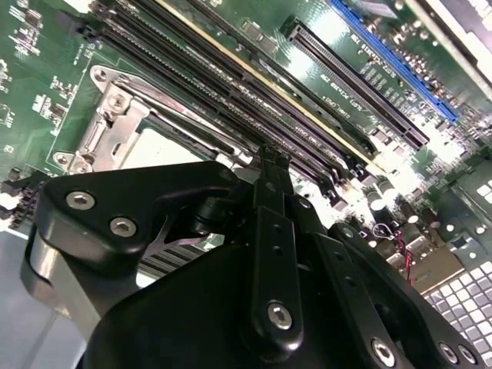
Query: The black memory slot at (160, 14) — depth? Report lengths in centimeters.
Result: 12.5 cm
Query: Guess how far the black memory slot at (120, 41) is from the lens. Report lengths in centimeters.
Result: 12.9 cm
